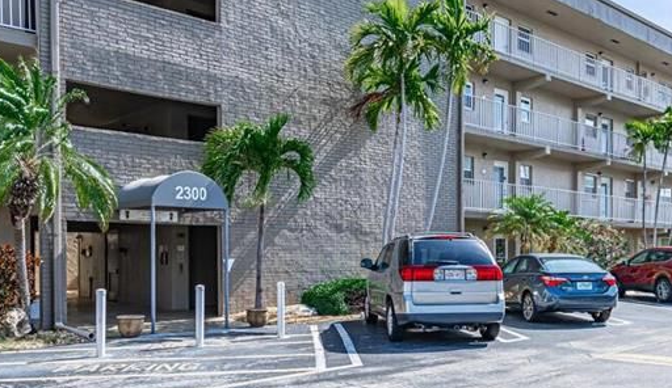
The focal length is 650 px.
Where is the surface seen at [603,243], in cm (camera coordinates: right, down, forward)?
(999, 184, 2346)

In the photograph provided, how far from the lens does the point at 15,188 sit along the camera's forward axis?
1176 centimetres

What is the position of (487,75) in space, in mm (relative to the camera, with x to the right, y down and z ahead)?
(5550, -4332, 23404)

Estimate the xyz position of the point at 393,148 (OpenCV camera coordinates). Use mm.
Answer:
(1706, -1333, 19078)

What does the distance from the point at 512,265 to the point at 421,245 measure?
585 cm

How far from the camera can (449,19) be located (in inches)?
643

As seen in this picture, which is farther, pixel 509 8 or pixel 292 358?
pixel 509 8

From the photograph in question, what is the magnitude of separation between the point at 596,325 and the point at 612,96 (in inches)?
633

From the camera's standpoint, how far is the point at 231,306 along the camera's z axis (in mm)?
15627

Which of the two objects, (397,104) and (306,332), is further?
(397,104)

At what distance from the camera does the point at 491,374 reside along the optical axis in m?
8.39

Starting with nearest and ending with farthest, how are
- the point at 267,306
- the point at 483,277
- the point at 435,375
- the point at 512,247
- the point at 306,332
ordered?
1. the point at 435,375
2. the point at 483,277
3. the point at 306,332
4. the point at 267,306
5. the point at 512,247

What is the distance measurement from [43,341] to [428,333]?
271 inches

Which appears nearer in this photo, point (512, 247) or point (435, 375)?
point (435, 375)

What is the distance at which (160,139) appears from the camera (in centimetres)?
1498

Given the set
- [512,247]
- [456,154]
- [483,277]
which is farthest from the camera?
[512,247]

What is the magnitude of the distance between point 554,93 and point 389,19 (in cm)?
1268

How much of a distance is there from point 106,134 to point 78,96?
2050 millimetres

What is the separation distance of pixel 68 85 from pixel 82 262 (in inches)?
421

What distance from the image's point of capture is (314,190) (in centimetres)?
1714

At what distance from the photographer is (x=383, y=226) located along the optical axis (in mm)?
17960

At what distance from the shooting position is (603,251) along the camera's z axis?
2344cm

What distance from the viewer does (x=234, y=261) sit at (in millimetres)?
15636
